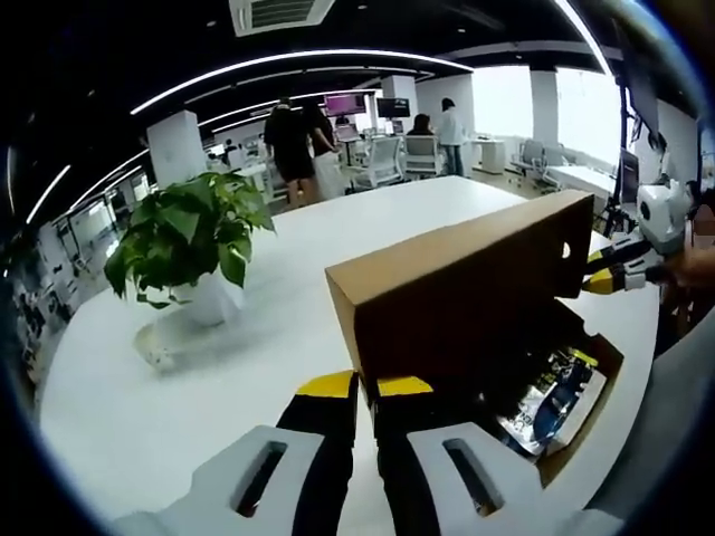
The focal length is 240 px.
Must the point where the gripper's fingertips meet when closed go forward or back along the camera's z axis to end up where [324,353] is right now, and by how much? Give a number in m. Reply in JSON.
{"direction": "forward", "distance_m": 0.230}

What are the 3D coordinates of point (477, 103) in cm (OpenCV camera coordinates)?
(269.4, -391.8, 420.4)

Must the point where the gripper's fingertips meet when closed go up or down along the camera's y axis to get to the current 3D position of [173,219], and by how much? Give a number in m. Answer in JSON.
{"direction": "up", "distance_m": 0.114}

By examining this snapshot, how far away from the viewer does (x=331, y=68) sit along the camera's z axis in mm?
3885

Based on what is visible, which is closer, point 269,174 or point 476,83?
point 269,174

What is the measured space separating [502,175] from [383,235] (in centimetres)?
470.7

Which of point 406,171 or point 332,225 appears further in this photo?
point 406,171

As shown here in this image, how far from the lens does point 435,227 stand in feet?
2.213

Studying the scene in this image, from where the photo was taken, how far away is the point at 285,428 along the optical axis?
6.1 cm

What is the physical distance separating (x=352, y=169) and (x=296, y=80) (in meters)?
3.813

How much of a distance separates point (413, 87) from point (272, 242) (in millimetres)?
6861

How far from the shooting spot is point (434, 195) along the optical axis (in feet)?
3.009

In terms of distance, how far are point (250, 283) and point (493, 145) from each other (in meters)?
5.031

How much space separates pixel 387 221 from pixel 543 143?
4491 mm

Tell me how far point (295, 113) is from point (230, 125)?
4442mm

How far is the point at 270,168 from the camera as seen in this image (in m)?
2.583

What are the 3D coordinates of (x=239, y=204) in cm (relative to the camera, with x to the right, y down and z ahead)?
(-24.7, -12.1, 40.7)

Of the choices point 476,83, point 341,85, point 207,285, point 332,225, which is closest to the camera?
point 207,285

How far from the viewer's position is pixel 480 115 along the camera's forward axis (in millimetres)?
4287

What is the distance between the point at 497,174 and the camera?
4.132 metres

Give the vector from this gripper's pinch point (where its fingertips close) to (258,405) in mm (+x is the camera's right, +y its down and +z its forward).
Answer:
(-153, 153, 151)

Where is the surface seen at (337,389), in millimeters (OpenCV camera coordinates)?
(-11, 51, 88)

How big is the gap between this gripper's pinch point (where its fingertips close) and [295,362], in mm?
264

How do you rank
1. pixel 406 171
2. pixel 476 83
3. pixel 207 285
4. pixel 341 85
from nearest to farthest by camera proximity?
pixel 207 285 → pixel 406 171 → pixel 476 83 → pixel 341 85

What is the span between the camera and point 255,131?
205.63 inches

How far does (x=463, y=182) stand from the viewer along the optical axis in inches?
41.94

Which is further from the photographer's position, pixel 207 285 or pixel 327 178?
pixel 327 178
